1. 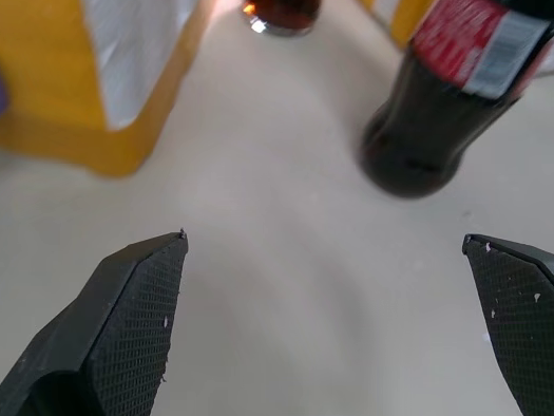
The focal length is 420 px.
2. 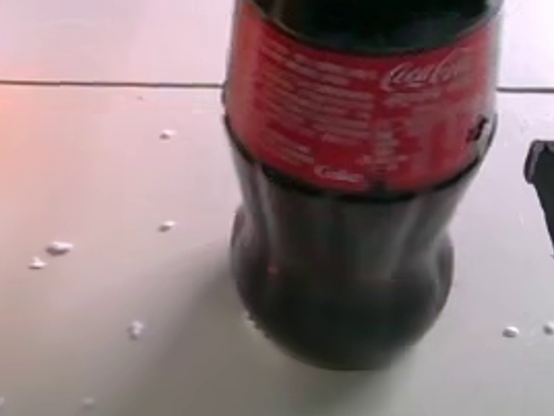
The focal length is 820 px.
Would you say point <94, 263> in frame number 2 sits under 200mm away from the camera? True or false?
false
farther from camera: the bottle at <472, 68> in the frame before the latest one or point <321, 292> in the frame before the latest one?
point <321, 292> in the frame before the latest one
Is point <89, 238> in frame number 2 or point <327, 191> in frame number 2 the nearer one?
point <327, 191> in frame number 2
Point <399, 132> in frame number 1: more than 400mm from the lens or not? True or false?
false
